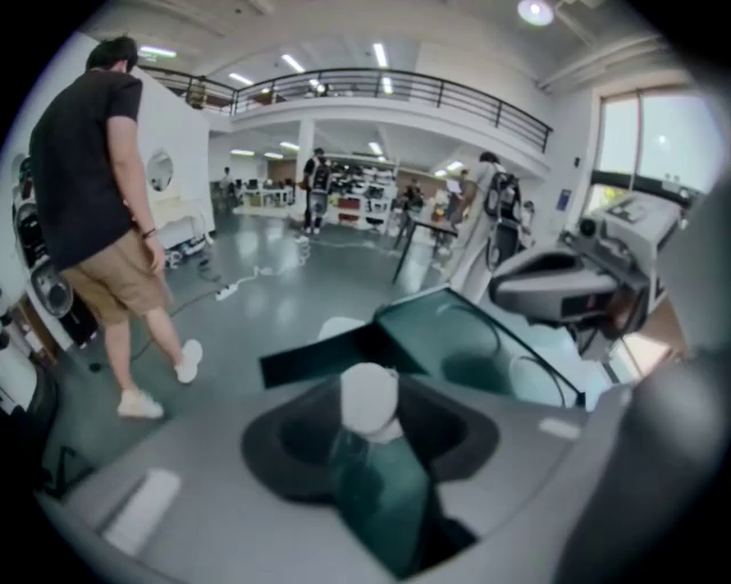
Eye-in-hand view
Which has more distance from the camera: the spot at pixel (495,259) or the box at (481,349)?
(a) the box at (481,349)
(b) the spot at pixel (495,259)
b
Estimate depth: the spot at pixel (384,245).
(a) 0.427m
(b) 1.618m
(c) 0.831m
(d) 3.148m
d
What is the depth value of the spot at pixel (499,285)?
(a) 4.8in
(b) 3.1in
a
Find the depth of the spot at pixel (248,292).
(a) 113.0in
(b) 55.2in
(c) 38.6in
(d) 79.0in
b
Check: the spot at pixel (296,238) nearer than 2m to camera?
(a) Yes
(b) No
b
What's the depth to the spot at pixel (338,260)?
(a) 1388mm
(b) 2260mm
b
